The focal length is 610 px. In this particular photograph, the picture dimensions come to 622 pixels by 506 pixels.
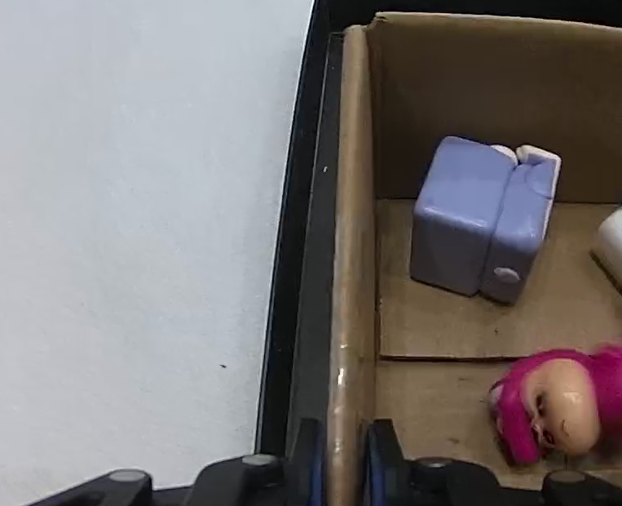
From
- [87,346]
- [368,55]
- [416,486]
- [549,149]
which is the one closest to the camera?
[416,486]

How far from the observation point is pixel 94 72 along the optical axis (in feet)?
1.035

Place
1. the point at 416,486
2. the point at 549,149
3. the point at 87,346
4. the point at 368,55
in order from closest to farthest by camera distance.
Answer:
the point at 416,486 < the point at 368,55 < the point at 549,149 < the point at 87,346

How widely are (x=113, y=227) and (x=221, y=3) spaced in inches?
6.10

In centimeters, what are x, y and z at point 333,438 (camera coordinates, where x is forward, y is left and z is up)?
(11.3, -0.4, -3.6)

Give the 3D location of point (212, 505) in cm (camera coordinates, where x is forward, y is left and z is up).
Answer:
(8.3, 1.5, -3.7)

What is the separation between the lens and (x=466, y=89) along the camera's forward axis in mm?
181

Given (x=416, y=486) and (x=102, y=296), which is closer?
(x=416, y=486)

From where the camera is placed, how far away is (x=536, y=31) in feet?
0.522

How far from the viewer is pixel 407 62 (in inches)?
6.89

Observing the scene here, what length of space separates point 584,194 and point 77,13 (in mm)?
315

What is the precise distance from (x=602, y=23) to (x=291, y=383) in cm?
22.8

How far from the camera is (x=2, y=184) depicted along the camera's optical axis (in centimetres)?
28.5

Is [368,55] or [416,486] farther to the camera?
[368,55]

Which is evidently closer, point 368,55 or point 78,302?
point 368,55

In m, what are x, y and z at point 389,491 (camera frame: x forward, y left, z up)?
(0.096, -0.013, -0.040)

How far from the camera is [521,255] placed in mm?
180

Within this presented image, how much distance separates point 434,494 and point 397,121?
131 mm

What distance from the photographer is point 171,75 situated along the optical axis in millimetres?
306

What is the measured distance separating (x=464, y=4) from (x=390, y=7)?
0.036 meters

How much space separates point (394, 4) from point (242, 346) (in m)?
0.175

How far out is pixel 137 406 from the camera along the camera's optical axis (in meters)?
0.219

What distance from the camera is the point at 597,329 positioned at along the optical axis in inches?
7.84
